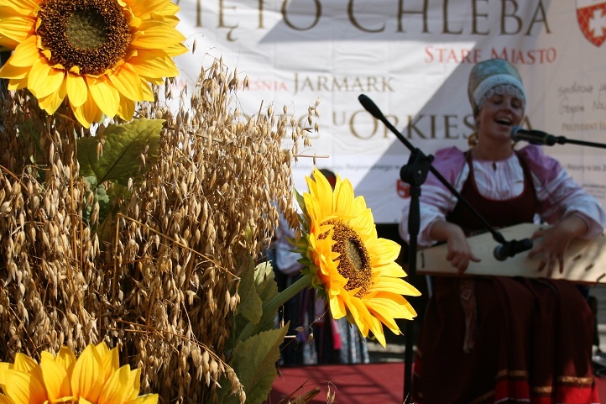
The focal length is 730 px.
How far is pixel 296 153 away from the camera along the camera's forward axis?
3.63 ft

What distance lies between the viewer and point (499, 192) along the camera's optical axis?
11.4 feet

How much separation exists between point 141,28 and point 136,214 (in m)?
0.26

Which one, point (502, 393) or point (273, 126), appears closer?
point (273, 126)

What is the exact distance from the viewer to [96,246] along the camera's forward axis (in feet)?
3.07

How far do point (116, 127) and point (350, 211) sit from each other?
39 cm

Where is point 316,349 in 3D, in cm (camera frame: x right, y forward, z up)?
(10, 539, -109)

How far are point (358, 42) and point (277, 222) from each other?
143 inches

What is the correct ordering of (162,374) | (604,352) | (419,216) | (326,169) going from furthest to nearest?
(604,352) → (326,169) → (419,216) → (162,374)

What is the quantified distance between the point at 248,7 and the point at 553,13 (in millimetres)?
1956

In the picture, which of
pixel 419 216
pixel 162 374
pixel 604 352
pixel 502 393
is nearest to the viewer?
pixel 162 374

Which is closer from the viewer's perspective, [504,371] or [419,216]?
[419,216]

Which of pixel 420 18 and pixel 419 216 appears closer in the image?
pixel 419 216

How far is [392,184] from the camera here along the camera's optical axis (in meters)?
4.55

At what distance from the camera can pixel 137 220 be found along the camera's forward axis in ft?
3.11

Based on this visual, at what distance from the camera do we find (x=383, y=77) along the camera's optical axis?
4.54 meters

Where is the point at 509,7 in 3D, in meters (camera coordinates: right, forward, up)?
(1.31, 4.68, 1.24)

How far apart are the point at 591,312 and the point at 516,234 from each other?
19.7 inches

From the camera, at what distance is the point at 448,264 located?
329 centimetres

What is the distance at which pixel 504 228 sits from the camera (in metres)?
3.43

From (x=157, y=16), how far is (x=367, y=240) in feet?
1.51

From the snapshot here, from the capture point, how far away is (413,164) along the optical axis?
2.50 meters

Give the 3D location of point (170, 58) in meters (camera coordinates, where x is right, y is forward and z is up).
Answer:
(-0.18, 1.01, 0.20)
